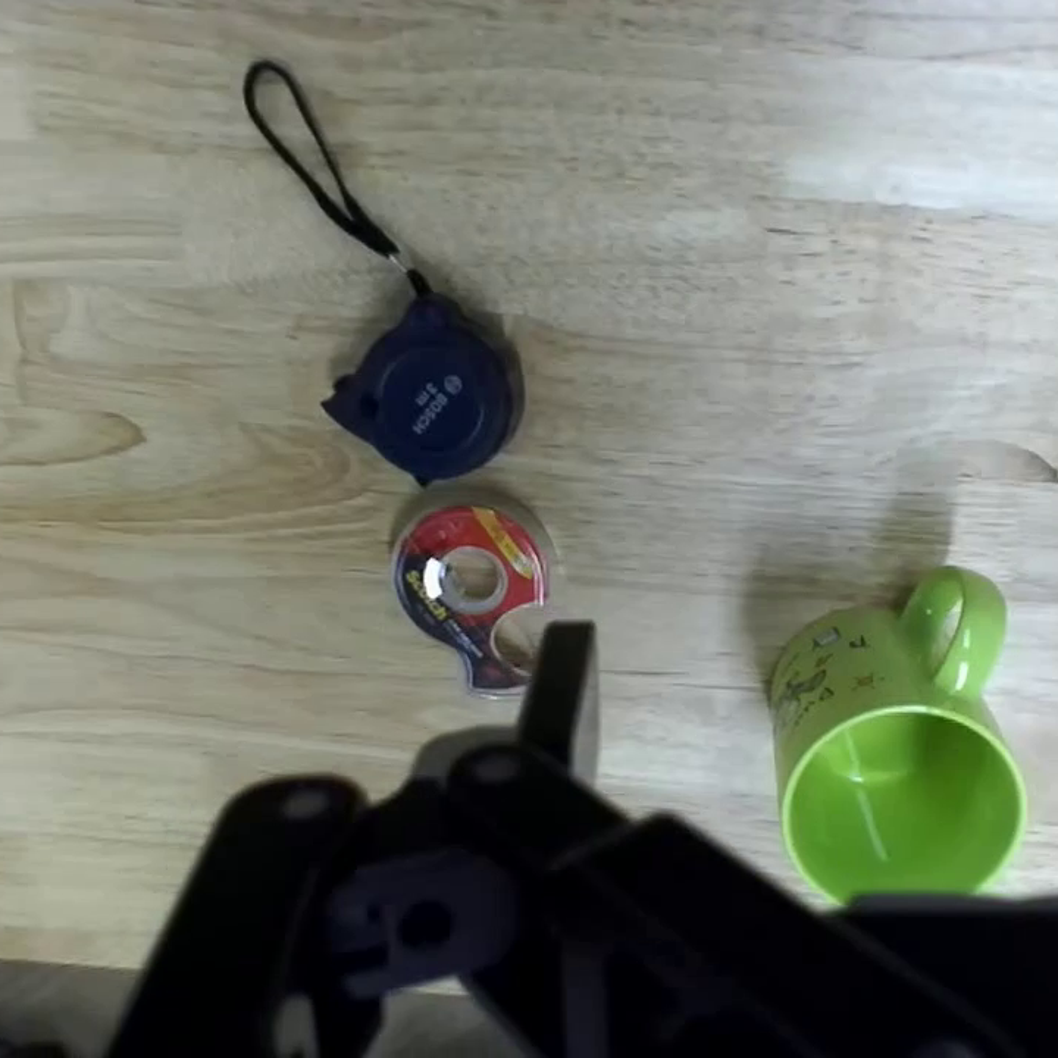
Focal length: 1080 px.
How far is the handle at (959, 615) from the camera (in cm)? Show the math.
Physical span: about 3.9 cm
Endpoints: (931, 673), (979, 577)
Span in the image = sqrt((979 - 931)^2 + (673 - 577)^2) = 107 px
Distance = focal length * physical span / span in the image = 1080 * 3.9 / 107 = 39.4 cm
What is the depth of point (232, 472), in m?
0.44
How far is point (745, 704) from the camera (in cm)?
46.8
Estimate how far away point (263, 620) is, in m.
0.46
